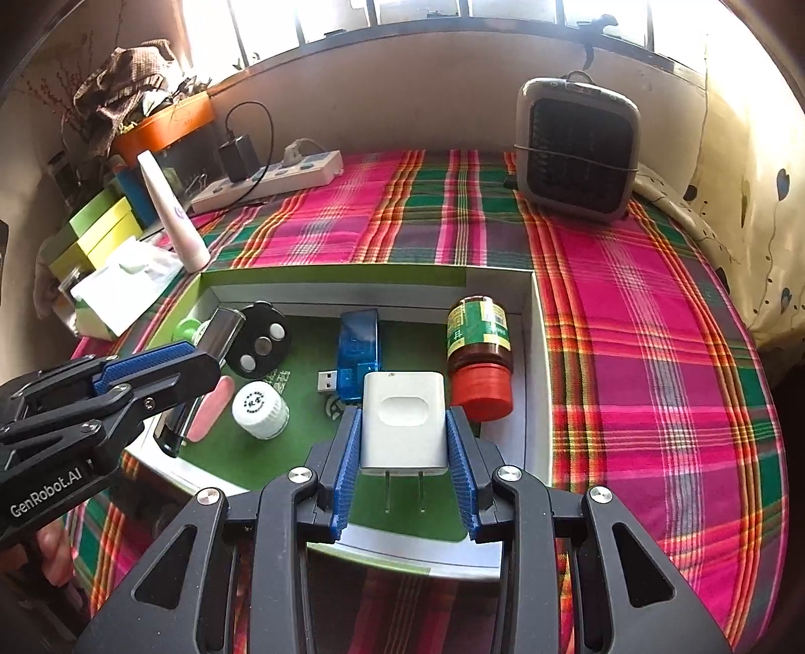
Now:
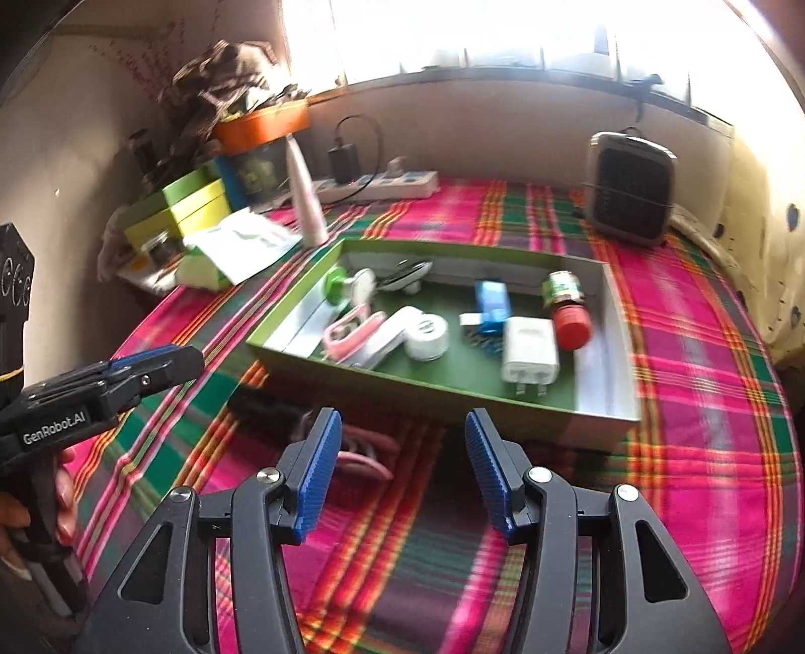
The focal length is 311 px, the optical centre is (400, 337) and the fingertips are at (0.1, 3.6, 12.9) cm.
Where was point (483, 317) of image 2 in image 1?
[344, 376]
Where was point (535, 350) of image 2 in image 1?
[411, 437]
